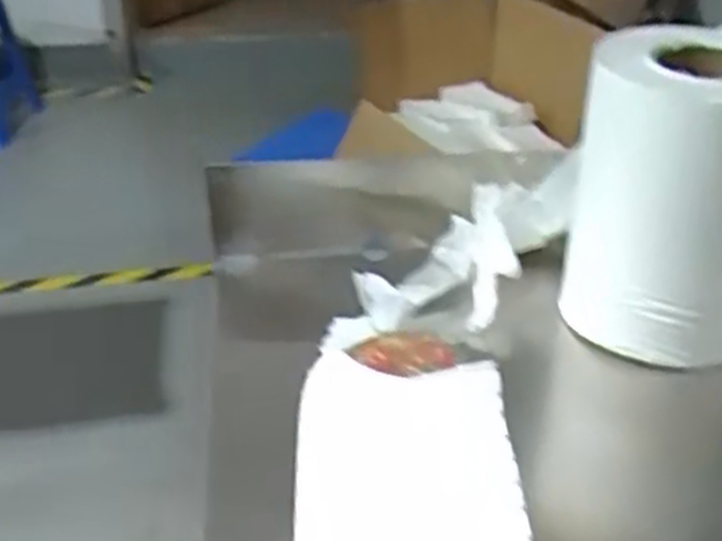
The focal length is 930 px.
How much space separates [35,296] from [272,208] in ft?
5.41

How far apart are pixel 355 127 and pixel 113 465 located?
1.02 metres

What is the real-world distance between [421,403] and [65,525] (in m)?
1.59

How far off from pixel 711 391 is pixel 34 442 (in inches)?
62.02

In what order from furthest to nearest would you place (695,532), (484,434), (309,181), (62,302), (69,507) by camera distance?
(62,302)
(69,507)
(309,181)
(695,532)
(484,434)

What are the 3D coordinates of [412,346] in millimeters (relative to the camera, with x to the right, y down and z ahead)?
(34, 50, 607)

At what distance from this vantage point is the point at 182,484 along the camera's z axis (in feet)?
6.41

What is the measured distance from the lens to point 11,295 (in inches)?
101.15

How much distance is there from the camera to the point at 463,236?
2.739 feet

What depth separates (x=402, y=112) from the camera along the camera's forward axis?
2648 millimetres

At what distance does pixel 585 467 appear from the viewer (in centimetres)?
79.8

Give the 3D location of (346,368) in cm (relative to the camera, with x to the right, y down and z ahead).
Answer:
(-0.9, 5.8, 55.0)

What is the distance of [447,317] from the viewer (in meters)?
0.82

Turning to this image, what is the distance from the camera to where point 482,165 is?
3.006 ft

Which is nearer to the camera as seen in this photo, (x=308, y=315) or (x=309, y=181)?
(x=308, y=315)

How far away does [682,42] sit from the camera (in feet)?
2.35

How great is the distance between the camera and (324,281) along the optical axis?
0.84m

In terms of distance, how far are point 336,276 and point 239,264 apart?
108 mm

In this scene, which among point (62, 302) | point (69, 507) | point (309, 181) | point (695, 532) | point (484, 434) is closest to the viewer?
point (484, 434)

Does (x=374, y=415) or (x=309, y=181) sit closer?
(x=374, y=415)

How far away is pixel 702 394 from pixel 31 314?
204.6 cm

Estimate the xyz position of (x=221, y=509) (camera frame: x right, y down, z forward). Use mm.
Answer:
(-293, 505, 1983)

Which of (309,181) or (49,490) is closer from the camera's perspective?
(309,181)
